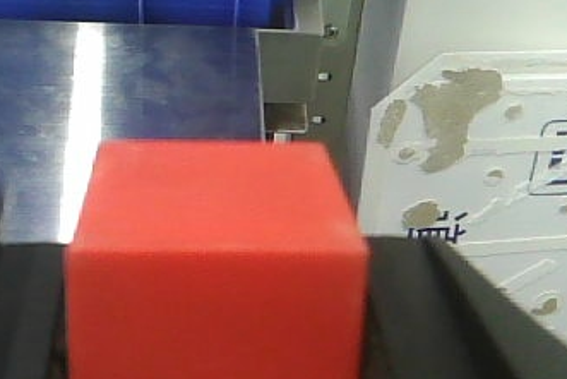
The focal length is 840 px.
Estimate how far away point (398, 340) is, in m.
0.088
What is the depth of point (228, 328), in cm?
8.9
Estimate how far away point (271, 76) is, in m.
0.594
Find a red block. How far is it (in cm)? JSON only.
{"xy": [218, 254], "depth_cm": 8.6}
